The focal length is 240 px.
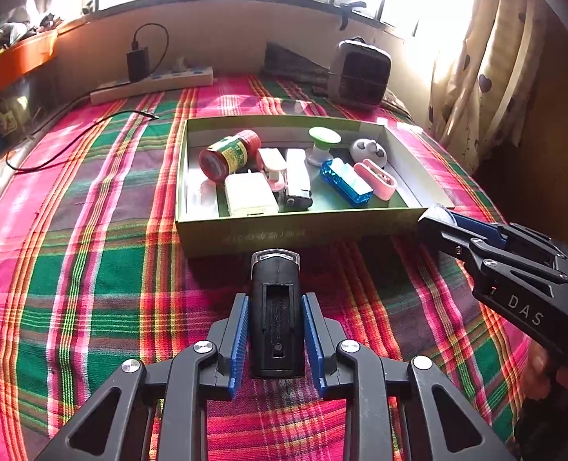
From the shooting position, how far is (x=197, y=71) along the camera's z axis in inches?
14.88

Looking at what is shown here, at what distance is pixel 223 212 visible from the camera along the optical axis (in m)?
0.18

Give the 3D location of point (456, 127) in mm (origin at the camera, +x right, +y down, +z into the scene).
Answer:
(453, -272, 468)

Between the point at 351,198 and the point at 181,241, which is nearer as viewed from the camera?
the point at 181,241

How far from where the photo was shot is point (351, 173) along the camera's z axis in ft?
0.72

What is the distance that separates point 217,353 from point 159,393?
26mm

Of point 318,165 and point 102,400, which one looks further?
point 318,165

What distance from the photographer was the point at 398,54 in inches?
19.50

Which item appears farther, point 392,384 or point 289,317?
point 289,317

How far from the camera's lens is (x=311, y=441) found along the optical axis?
0.301ft

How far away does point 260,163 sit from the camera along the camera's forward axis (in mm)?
203

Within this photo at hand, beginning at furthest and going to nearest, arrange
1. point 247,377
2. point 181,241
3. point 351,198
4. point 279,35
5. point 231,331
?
point 279,35
point 351,198
point 181,241
point 247,377
point 231,331

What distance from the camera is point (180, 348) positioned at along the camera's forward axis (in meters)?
0.12

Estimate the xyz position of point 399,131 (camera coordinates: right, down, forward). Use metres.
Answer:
(0.217, -0.187, 0.390)

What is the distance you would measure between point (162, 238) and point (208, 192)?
0.06 m

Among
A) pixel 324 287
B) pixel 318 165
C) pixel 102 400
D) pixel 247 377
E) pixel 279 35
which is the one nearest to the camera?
pixel 102 400

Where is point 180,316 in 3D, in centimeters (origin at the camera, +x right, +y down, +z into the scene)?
(-6.1, 5.1, 12.7)

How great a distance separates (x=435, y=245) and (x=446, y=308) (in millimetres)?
70

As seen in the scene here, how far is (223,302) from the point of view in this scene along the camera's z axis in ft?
0.46

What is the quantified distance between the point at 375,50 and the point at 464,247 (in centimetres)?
41.2

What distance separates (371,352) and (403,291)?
110 millimetres

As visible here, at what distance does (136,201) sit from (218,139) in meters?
0.11

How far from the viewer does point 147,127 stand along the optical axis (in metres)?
0.26
